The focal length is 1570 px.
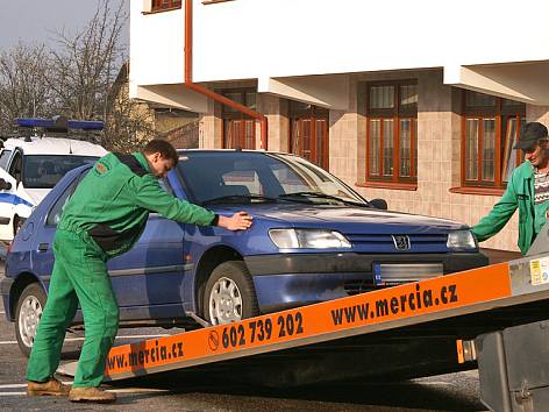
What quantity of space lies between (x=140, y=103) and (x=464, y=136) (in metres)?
12.6

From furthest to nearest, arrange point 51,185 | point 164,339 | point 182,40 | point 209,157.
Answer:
point 182,40 > point 51,185 > point 209,157 > point 164,339

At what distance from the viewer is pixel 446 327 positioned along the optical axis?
819 centimetres

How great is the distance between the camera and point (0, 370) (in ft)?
38.0

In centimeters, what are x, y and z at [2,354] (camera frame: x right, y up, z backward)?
(-219, -119, -1263)

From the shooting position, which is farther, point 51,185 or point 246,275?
point 51,185

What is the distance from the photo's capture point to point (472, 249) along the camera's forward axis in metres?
10.3

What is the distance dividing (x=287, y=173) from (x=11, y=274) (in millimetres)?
2484

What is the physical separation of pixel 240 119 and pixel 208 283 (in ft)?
70.0

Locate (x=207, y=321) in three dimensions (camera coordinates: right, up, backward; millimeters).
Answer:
(-432, -748, -10130)

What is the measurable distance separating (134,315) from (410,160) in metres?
15.1

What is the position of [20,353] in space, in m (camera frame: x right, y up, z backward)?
(-2.06, -1.19, -12.72)

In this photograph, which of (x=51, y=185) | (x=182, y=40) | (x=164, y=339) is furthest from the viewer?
(x=182, y=40)

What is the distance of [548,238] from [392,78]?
18655 millimetres

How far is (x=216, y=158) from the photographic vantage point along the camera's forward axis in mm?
11247

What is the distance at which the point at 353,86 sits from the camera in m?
26.8

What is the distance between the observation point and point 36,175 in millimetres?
22696

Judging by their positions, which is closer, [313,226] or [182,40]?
[313,226]

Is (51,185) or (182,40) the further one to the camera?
(182,40)

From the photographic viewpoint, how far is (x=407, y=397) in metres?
10.5

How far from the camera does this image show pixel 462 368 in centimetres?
973

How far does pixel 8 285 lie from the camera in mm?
12352

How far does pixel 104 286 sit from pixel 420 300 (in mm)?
2912
